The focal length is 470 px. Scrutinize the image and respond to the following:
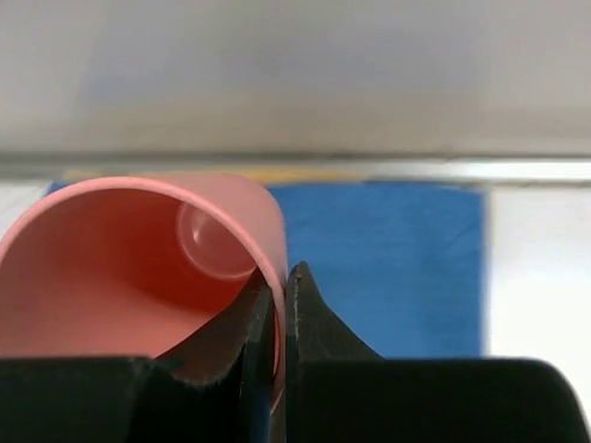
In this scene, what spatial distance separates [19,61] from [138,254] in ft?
1.013

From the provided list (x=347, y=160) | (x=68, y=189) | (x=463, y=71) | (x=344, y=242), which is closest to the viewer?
(x=68, y=189)

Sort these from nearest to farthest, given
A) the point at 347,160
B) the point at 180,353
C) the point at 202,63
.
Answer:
the point at 180,353
the point at 202,63
the point at 347,160

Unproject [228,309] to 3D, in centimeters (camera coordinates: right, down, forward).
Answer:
(-1.5, 1.9, 10.4)

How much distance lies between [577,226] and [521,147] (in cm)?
8.4

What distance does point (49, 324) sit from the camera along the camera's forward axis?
14.1 cm

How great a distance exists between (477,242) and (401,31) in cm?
18.8

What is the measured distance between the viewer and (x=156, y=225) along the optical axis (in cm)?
18.6

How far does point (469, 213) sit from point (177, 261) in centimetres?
28.9

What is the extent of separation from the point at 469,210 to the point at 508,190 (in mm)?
55

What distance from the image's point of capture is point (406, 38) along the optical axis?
313 mm

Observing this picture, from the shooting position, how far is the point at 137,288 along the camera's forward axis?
0.176 m

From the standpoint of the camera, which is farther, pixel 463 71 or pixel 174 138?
pixel 174 138

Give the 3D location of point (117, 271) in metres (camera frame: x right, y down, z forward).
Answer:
(-0.063, 0.018, 0.168)

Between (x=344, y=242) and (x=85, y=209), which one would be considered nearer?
(x=85, y=209)

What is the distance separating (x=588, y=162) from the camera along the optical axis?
423 millimetres

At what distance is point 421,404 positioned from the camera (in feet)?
0.104

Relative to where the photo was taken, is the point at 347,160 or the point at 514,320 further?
the point at 347,160

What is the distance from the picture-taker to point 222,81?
0.383m

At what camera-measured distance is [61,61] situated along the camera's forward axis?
38.3 cm

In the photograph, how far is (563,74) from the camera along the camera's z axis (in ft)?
1.068

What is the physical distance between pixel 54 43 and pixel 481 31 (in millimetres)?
314

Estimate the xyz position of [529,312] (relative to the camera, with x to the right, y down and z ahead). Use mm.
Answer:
(195, 76, 389)
